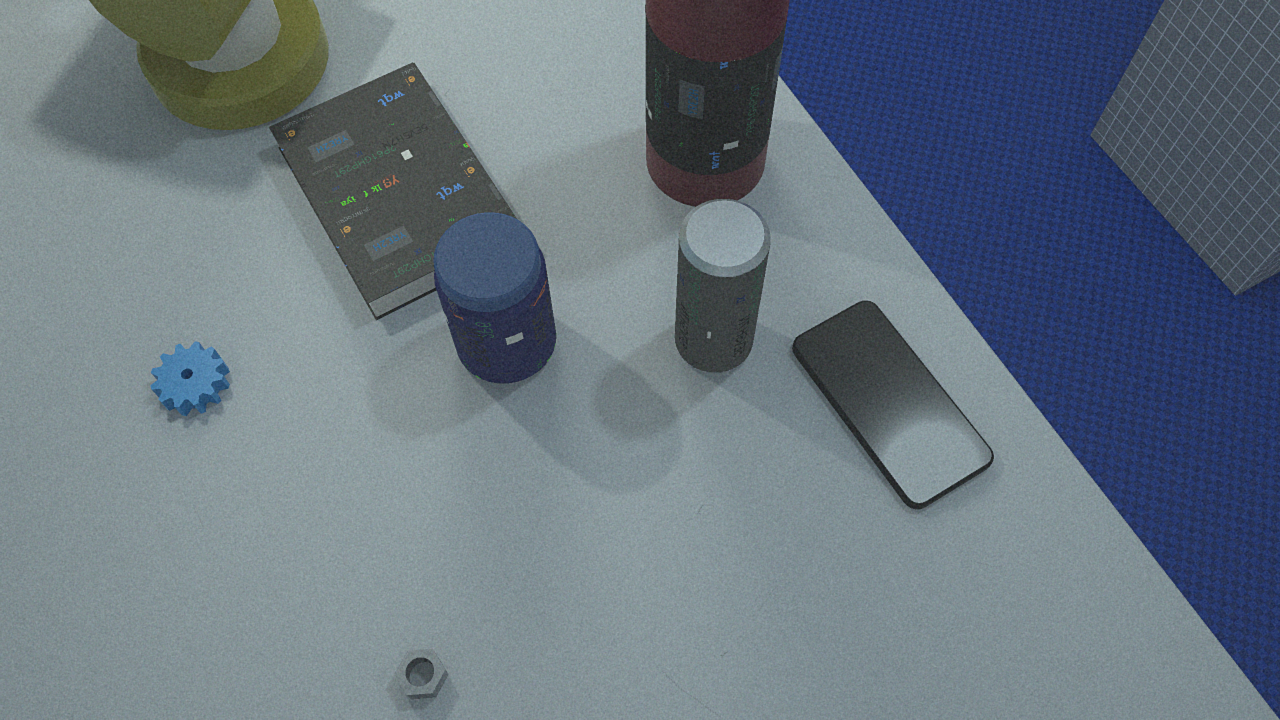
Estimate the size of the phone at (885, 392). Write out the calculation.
Actual span ≈ 13.9 cm
Endpoints: (830, 318), (956, 487)
Apparent span = √((956 - 830)² + (487 - 318)²) = 211 px
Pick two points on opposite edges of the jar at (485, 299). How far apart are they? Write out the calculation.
Actual span ≈ 6.5 cm
Endpoints: (442, 308), (548, 287)
Apparent span = √((548 - 442)² + (308 - 287)²) = 108 px
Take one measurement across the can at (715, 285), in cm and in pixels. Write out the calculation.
Actual span ≈ 5.0 cm
Endpoints: (677, 282), (762, 289)
Apparent span = √((762 - 677)² + (289 - 282)²) = 85 px
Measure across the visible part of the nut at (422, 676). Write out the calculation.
Actual span ≈ 3.1 cm
Endpoints: (407, 651), (434, 696)
Apparent span = √((434 - 407)² + (696 - 651)²) = 52 px
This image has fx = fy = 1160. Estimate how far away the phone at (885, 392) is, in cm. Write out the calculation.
Depth = focal length · actual span / apparent span = 1160 · 13.9 / 211 = 76.4 cm
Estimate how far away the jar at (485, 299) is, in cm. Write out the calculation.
Depth = focal length · actual span / apparent span = 1160 · 6.5 / 108 = 69.8 cm
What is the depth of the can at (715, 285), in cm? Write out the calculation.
Depth = focal length · actual span / apparent span = 1160 · 5.0 / 85 = 68.2 cm
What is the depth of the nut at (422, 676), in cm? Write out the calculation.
Depth = focal length · actual span / apparent span = 1160 · 3.1 / 52 = 69.2 cm
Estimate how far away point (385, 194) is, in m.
0.81
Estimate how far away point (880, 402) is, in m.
0.76
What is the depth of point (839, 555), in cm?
72.0
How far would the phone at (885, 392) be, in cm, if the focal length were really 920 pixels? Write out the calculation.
Depth = focal length · actual span / apparent span = 920 · 13.9 / 211 = 60.6 cm
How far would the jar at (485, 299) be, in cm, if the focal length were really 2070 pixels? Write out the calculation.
Depth = focal length · actual span / apparent span = 2070 · 6.5 / 108 = 124.6 cm
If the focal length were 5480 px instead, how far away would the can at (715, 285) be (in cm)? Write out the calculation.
Depth = focal length · actual span / apparent span = 5480 · 5.0 / 85 = 322.4 cm
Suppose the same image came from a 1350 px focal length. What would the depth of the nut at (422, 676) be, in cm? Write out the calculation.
Depth = focal length · actual span / apparent span = 1350 · 3.1 / 52 = 80.5 cm
